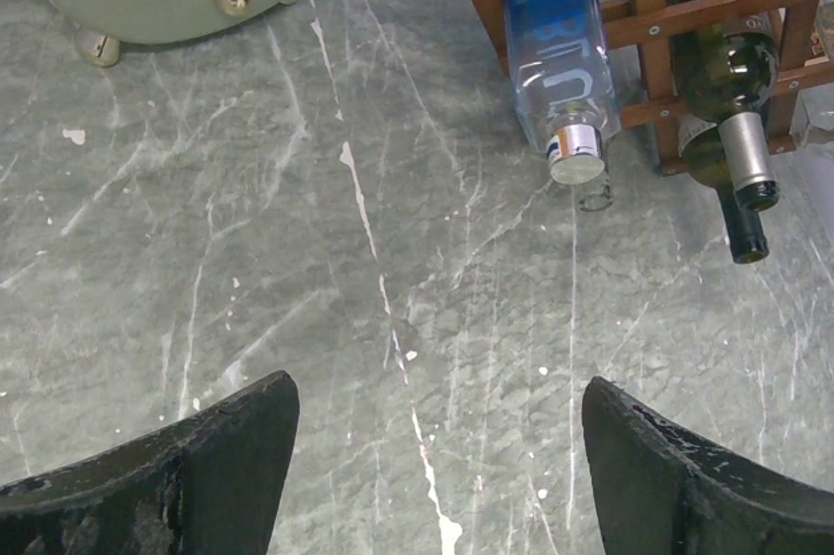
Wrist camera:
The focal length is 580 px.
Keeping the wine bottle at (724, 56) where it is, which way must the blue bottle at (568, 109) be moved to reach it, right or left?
right
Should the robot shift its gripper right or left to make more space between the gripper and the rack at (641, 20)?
left
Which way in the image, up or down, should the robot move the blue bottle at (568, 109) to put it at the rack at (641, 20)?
up
